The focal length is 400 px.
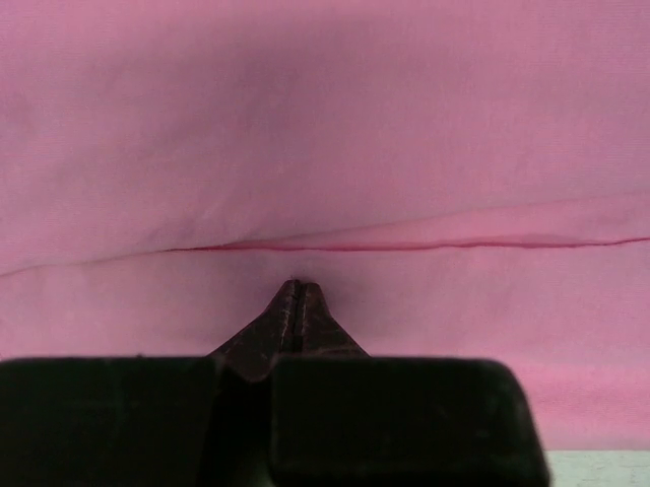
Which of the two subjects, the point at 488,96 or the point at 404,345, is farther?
the point at 404,345

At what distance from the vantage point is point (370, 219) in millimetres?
137

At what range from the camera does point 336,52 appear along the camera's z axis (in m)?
0.117

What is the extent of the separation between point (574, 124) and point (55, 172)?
0.171 meters

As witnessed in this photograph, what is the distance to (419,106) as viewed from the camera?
121mm

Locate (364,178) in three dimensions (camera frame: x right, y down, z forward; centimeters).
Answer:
(1.5, -2.3, 13.0)

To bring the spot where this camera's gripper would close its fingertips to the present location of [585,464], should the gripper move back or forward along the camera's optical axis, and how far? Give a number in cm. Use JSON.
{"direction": "forward", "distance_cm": 2.1}

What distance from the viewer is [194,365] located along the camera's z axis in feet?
0.119

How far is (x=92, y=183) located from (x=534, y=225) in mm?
153

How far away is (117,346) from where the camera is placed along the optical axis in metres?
0.167

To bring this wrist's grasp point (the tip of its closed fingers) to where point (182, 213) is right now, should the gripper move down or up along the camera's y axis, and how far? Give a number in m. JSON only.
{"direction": "up", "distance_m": 0.029}

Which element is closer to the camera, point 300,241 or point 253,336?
point 253,336

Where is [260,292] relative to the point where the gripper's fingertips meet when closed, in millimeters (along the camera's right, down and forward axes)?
(-16, 0, 2)

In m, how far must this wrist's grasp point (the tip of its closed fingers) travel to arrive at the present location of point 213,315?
0.037

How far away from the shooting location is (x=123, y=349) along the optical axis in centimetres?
16.7

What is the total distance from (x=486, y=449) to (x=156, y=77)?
132 mm

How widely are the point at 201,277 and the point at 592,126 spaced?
0.140m

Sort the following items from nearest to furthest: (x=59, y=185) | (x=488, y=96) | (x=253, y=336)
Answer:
(x=253, y=336) → (x=488, y=96) → (x=59, y=185)

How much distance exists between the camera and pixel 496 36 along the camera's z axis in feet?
0.367

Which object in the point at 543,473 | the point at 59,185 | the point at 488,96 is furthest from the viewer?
the point at 59,185

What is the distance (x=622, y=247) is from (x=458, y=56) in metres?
0.086

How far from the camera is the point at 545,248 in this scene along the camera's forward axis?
0.138 m

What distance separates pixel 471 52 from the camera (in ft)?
0.375

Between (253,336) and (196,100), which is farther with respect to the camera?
(196,100)

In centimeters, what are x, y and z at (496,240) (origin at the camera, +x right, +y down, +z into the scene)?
(6.2, -0.2, 13.9)

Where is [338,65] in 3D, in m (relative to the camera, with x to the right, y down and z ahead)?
(0.006, -0.054, 0.118)

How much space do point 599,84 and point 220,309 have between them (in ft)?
0.477
